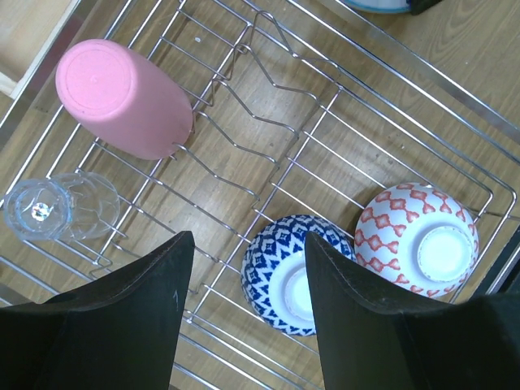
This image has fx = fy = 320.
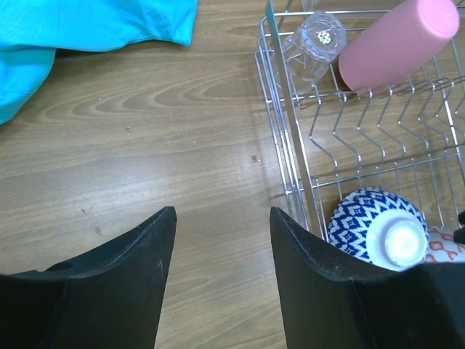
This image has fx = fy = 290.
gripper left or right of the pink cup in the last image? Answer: left
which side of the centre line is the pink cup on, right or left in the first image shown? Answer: left
